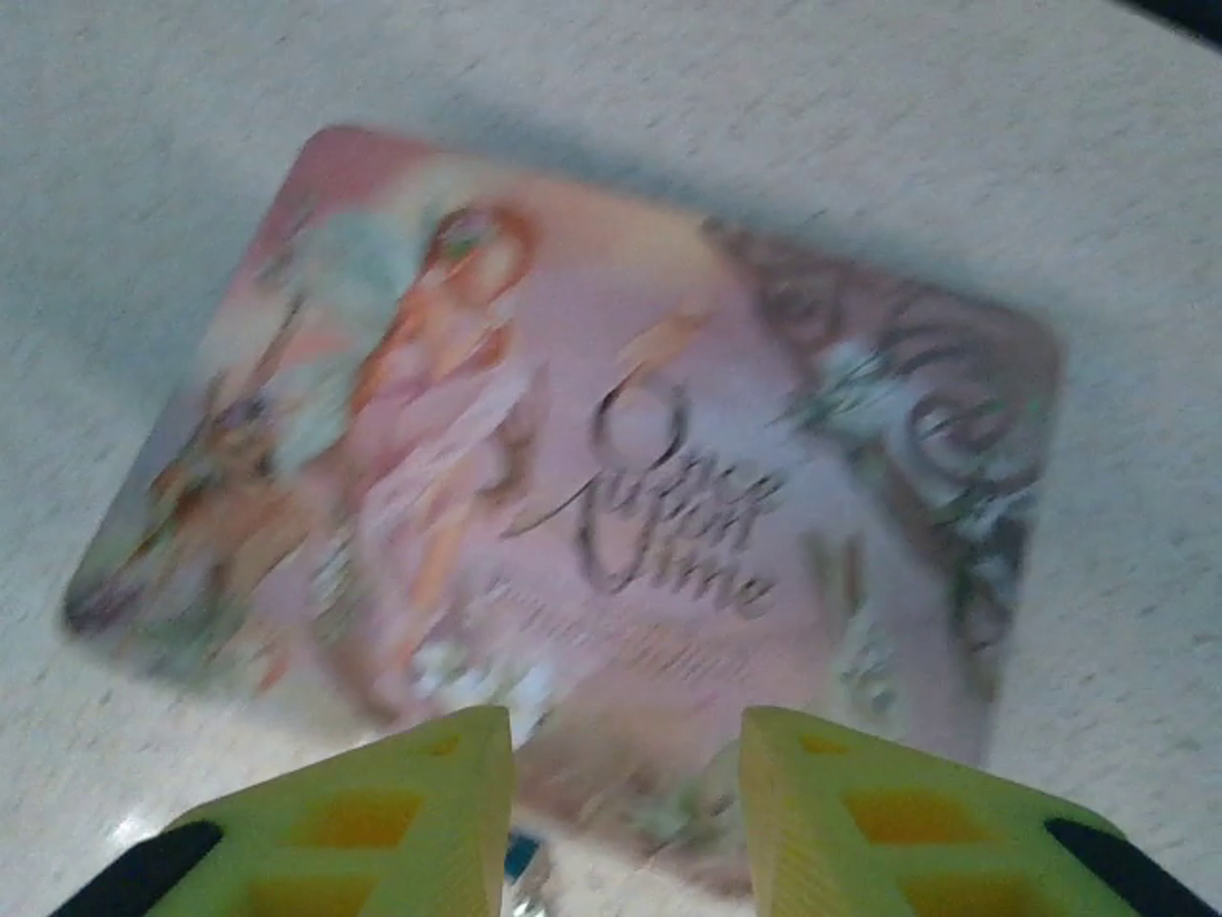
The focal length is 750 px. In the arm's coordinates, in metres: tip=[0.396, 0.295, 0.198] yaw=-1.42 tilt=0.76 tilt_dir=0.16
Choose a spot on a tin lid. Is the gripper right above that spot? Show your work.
Tin lid: at (611, 497)
Going straight down, the gripper lands at: (629, 721)
Error right in the picture ≈ -0.003 m
Error up in the picture ≈ 0.058 m
Picture right, in the arm's axes = (cos(yaw), sin(yaw)) = (cos(-1.42), sin(-1.42)) = (0.150, -0.989)
Picture up, in the arm's axes = (-sin(yaw), cos(yaw)) = (0.989, 0.150)
Move = error right * picture right + error up * picture up = -0.003 * (0.150, -0.989) + 0.058 * (0.989, 0.150) = (0.057, 0.012) m
New position = tip + move = (0.396, 0.295) + (0.057, 0.012) = (0.453, 0.307) m
Distance to move = sqrt(0.057^2 + 0.012^2) = 0.058 m
Lined up (within 0.02 m)? 0.058 >= 0.02, so no
